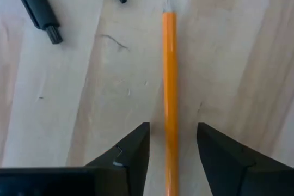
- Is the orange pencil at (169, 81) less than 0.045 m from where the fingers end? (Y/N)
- Y
